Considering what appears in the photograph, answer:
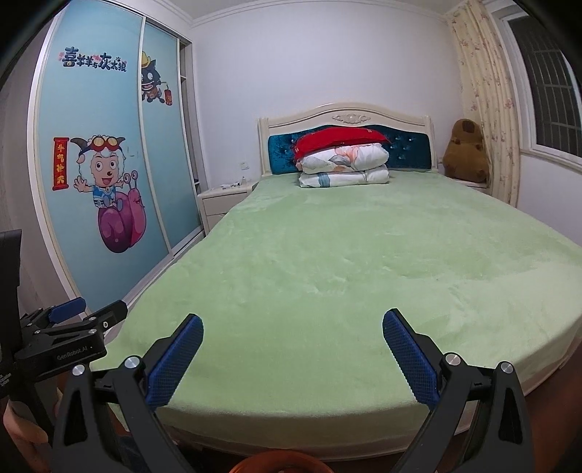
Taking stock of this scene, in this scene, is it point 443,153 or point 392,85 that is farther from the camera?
point 443,153

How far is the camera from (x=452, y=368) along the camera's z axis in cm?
6.1

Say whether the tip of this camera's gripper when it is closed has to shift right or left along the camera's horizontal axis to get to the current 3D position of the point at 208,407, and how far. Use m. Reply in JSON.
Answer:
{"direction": "left", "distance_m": 0.121}

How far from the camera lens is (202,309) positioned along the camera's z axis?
416 mm

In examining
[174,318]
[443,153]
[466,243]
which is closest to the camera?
[174,318]

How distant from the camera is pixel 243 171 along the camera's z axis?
217.6cm

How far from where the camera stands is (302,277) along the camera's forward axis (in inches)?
19.75

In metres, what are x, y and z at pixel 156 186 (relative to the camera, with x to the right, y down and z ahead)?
(-1.049, -0.511, 1.443)

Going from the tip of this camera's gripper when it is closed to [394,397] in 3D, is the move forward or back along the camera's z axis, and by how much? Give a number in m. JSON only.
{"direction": "forward", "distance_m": 0.087}

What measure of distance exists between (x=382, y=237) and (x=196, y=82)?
8.186 ft

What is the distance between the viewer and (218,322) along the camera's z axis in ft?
1.249

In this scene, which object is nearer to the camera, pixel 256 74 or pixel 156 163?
pixel 156 163

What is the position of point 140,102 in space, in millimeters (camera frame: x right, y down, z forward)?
(-1124, -1115, 1077)

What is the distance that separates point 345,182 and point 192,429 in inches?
62.01

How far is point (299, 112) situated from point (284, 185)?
0.832 m

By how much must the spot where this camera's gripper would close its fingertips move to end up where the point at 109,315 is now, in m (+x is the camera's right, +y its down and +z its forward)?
(-0.159, 0.017, 0.009)

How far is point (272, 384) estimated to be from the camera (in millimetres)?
265

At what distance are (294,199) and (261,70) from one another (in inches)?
65.12

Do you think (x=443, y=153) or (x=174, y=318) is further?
(x=443, y=153)

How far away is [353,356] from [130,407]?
0.977 feet

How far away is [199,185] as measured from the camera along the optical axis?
7.301ft

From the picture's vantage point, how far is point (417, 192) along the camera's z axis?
3.876 ft

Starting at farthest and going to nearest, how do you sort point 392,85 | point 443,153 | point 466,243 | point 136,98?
point 443,153 > point 392,85 > point 136,98 > point 466,243

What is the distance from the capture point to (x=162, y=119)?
1400mm

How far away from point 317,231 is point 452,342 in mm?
555

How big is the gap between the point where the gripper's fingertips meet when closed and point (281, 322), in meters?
0.258

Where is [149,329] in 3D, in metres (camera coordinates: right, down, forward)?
(-0.294, 0.155, 0.370)
